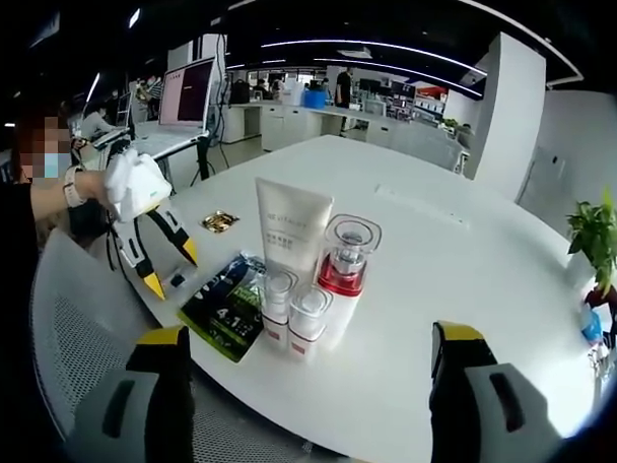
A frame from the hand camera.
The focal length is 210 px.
- depth reading for the point at 489,185: 183.2cm.
- depth to the point at 235,237: 37.9cm.
- camera-nearest of the white table near 475,293 and the point at 160,152: The white table near 475,293.
- line length the tall white tube near 290,228 to the white table near 475,293: 36.6cm.
- camera range to the tall white tube near 290,228: 15.8cm.
- direct distance the point at 302,92–the point at 164,144: 269.7cm.
- the point at 191,75 to the point at 489,185 straight line: 287.1cm.
- greater camera distance (the point at 421,69, the point at 302,92): The point at 421,69.
